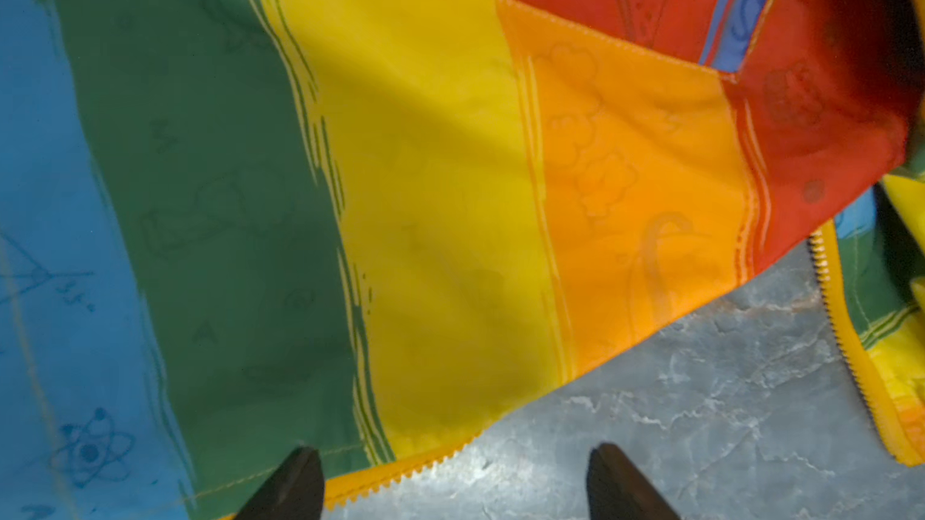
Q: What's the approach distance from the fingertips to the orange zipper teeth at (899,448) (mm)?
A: around 70 millimetres
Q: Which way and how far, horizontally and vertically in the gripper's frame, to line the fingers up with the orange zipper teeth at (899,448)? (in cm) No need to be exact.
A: right 22 centimetres, down 9 centimetres
